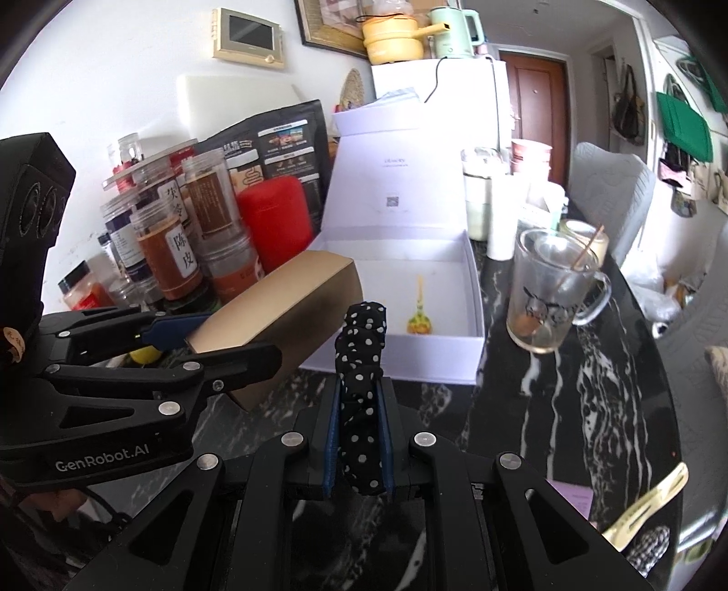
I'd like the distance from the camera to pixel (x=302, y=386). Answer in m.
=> Approximately 0.265 m
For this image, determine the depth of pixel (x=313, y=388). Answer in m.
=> Approximately 0.262 m
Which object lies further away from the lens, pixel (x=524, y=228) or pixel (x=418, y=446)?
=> Pixel (x=524, y=228)
